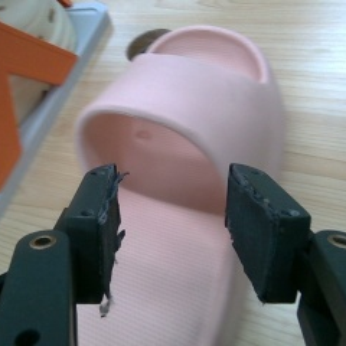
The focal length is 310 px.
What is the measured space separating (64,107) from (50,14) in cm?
8.4

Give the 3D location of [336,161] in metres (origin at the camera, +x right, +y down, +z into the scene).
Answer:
(0.096, -0.007, 0.192)

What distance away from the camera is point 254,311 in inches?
6.26

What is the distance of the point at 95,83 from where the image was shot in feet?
0.908

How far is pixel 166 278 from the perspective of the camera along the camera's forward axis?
17.5 centimetres

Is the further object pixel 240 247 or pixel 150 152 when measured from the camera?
pixel 150 152

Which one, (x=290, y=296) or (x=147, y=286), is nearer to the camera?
(x=290, y=296)

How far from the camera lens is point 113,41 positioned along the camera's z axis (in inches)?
11.99

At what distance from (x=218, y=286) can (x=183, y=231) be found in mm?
37

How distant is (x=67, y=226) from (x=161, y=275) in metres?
0.116

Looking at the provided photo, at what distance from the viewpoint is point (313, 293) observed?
0.071 metres

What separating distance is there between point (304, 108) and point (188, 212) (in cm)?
10.6

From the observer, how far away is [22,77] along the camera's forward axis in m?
0.232

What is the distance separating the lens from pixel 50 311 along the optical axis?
0.049 m

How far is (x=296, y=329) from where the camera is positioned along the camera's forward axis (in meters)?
0.152

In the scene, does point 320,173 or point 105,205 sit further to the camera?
point 320,173

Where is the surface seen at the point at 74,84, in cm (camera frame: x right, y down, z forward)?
(-9.0, -8.1, 27.9)
